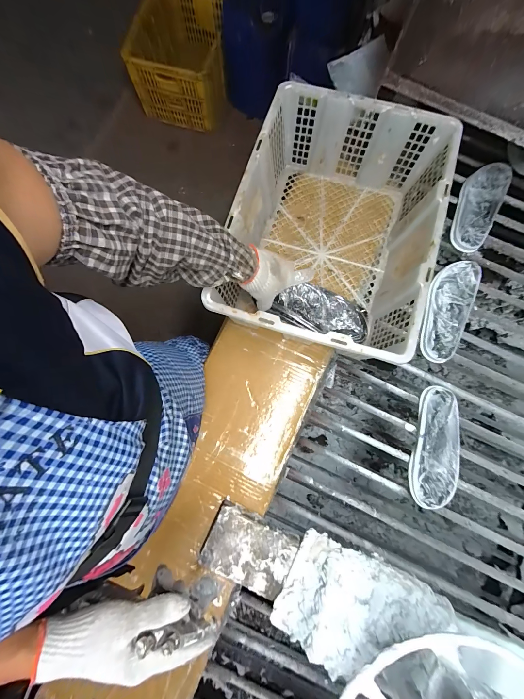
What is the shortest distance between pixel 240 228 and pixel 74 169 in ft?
0.943

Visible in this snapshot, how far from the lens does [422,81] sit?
52.2 centimetres

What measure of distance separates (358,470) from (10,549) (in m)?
0.593

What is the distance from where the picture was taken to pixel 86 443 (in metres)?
0.206

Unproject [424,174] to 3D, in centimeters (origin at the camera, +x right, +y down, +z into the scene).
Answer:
(35.2, -37.8, 60.5)

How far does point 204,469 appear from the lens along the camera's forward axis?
56.0 centimetres

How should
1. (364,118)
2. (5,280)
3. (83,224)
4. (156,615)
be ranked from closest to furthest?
(5,280) → (83,224) → (156,615) → (364,118)

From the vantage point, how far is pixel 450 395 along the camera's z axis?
62.3 centimetres

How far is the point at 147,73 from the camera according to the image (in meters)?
1.419

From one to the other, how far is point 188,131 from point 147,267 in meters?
1.784

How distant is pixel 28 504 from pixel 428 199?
673mm

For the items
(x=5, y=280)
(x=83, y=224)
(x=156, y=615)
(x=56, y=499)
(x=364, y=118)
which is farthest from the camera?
(x=364, y=118)

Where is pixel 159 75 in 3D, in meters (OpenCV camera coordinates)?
(-0.521, -1.395, 1.428)

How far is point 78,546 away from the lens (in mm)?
237

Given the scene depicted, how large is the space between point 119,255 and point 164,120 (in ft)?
6.081

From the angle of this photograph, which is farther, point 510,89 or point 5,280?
point 510,89

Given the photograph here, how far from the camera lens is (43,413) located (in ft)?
0.552

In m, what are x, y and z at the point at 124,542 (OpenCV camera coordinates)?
(-0.149, 0.210, 0.304)

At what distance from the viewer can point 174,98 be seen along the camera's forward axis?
4.954ft

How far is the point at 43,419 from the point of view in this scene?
169 mm

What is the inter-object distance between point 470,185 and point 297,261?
0.512 m

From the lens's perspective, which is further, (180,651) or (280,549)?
(280,549)
